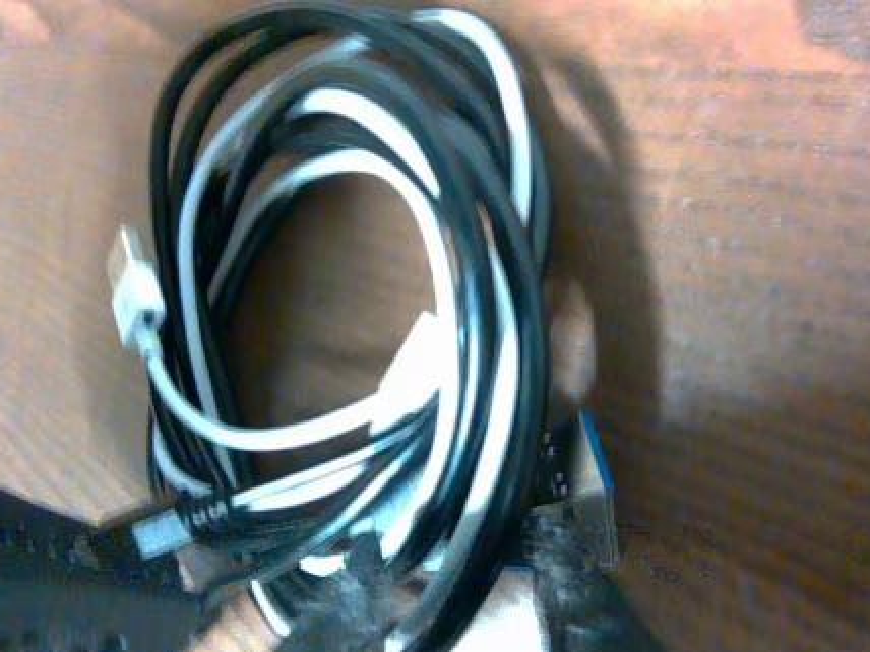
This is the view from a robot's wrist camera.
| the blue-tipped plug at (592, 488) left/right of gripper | Right |
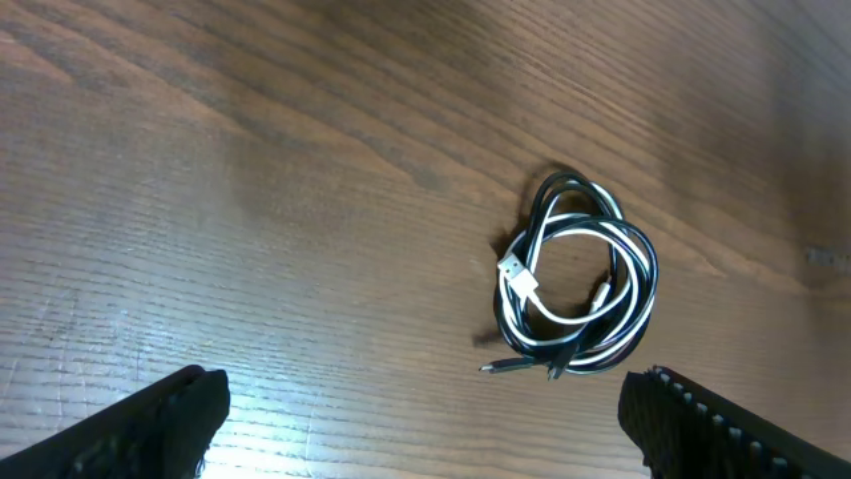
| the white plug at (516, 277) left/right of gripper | Right |
